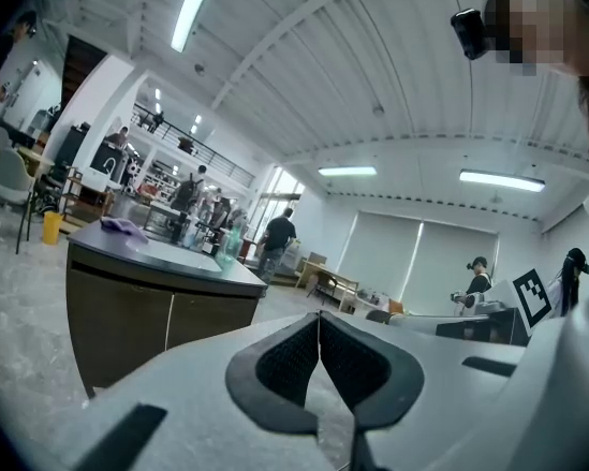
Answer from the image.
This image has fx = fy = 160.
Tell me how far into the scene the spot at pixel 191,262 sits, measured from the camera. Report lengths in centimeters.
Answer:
About 67.5 cm.
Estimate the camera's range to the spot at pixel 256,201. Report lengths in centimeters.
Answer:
About 625.5 cm.
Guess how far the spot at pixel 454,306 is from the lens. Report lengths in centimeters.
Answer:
About 221.4 cm.
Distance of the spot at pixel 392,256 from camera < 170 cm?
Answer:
No.
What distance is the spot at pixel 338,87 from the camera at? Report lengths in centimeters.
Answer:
About 145.9 cm.
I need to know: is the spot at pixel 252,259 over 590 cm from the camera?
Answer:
No.
